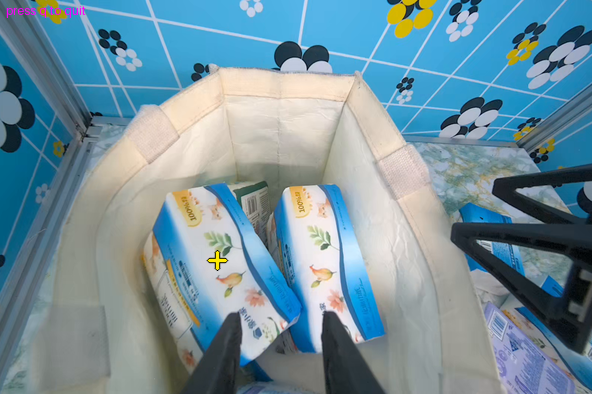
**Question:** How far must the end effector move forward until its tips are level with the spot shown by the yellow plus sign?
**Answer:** Estimated 3.4 inches.

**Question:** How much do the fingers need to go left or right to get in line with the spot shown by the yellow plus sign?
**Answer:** Estimate: 1.8 inches left.

